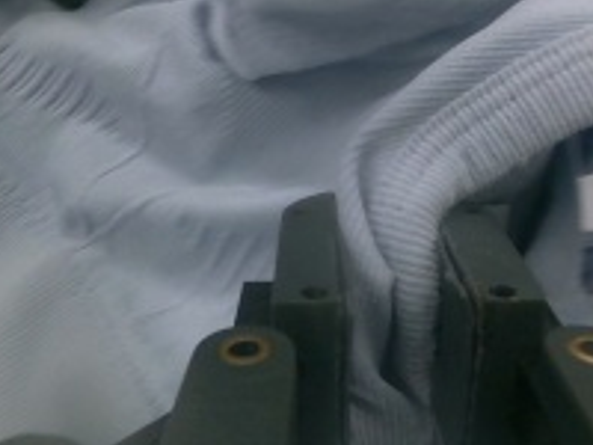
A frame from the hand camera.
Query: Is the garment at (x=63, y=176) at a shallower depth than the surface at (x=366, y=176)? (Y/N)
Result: N
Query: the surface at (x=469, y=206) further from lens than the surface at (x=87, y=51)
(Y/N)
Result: N
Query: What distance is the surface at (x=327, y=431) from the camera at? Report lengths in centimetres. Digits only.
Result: 7.9
